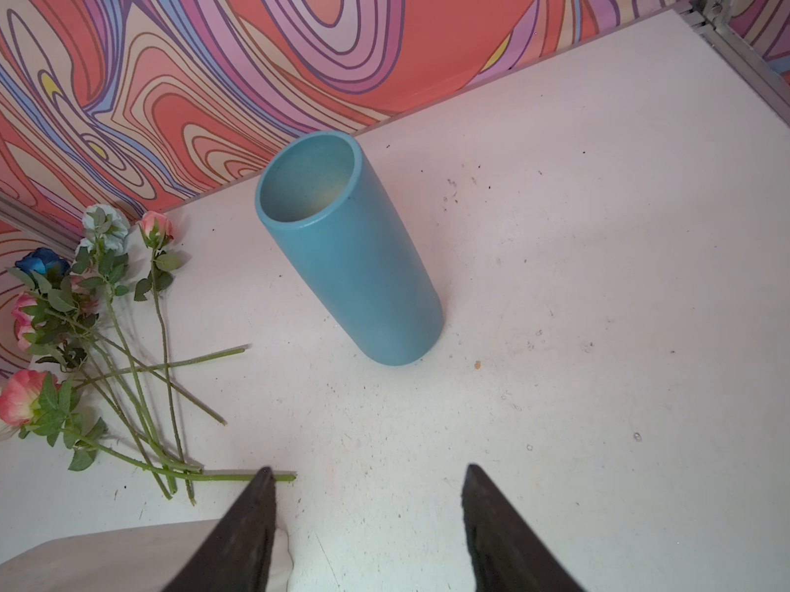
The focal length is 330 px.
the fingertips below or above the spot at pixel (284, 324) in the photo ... below
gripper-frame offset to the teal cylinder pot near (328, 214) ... 0.022 m left; 0.044 m up; 0.115 m forward
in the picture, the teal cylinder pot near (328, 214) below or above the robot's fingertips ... above
